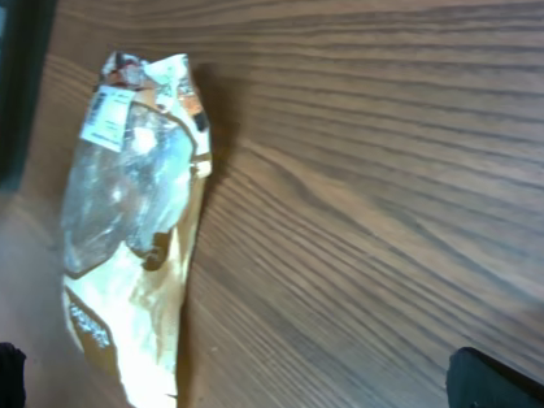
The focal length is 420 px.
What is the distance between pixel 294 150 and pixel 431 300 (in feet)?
0.309

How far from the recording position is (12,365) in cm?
8.7

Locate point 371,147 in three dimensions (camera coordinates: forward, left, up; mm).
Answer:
(185, -43, 24)

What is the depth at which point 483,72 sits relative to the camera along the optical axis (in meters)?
0.159

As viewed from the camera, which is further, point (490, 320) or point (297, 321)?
point (297, 321)

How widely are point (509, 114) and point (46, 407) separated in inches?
17.28

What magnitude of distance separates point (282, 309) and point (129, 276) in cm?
9.7

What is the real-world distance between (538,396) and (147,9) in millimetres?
321

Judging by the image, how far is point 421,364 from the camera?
0.545 feet

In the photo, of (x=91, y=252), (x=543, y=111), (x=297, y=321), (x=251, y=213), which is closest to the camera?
(x=543, y=111)

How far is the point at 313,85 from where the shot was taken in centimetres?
20.7

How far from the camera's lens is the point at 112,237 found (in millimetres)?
266

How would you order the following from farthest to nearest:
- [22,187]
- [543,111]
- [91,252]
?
[22,187], [91,252], [543,111]

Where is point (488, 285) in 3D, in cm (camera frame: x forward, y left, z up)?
(15.3, -7.7, -2.9)

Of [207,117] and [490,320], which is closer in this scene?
[490,320]

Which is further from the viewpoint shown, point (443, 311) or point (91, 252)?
point (91, 252)

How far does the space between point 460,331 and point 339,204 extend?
70 mm

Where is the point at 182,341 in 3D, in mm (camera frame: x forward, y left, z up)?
(259, 56, -86)

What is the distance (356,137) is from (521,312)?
93mm

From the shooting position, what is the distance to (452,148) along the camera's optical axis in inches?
6.47

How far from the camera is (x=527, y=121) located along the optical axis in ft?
0.489

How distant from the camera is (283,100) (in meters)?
0.218

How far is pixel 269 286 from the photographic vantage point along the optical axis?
0.712ft
